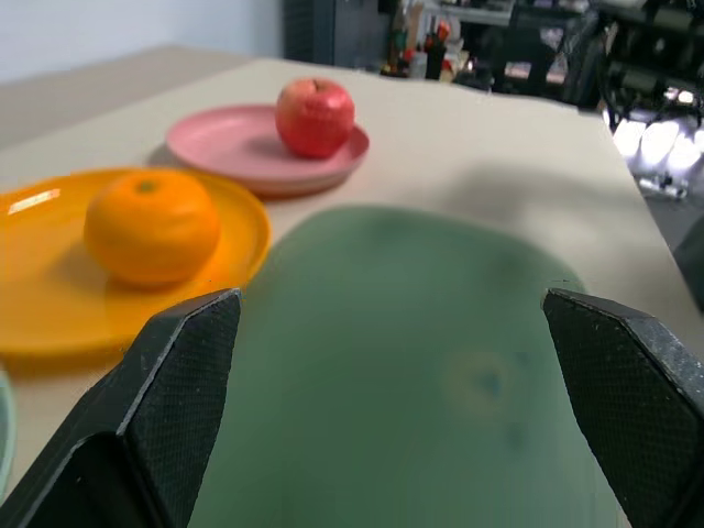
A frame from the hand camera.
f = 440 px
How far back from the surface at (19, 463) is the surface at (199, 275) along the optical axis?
96 mm
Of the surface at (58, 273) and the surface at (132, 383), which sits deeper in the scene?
the surface at (58, 273)
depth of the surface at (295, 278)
276 mm
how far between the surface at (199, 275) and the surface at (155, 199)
55 mm
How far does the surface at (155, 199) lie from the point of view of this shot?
228 mm
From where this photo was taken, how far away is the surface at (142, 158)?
411 mm
